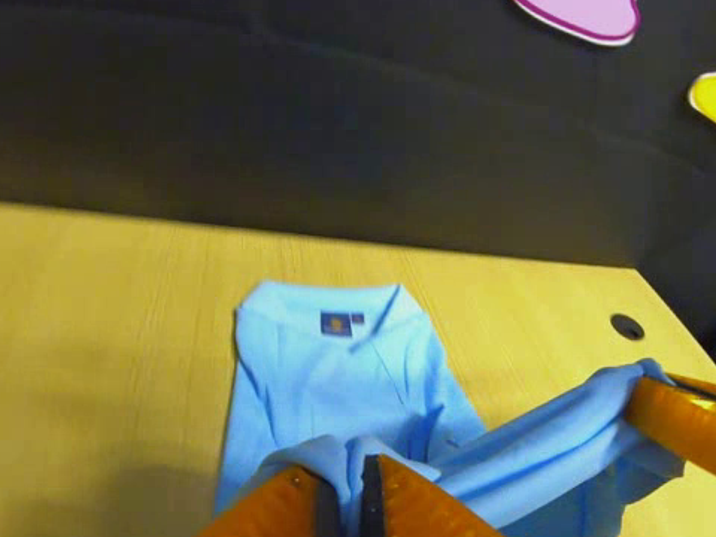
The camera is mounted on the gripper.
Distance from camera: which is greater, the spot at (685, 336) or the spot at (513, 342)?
spot at (685, 336)

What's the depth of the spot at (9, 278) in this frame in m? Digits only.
0.347

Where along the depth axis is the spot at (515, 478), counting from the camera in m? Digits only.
0.150

